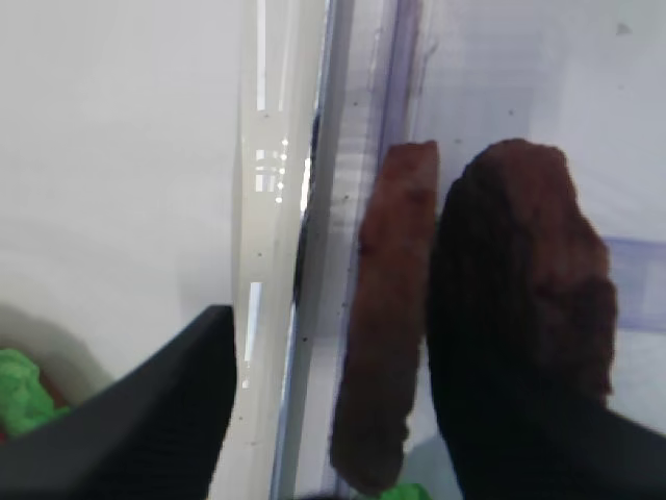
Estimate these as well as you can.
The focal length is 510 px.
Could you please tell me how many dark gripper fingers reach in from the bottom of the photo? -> Two dark gripper fingers reach in from the bottom.
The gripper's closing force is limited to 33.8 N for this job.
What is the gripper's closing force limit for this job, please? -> 33.8 N
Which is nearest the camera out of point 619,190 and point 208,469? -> Point 208,469 is in front.
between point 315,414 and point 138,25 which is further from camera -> My answer is point 315,414.
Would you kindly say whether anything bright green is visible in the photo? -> Yes, something bright green is visible near the bottom of the photo.
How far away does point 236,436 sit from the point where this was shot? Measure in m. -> 0.196 meters.
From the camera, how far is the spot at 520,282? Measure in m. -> About 0.100 meters from the camera.
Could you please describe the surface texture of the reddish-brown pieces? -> Rough and uneven
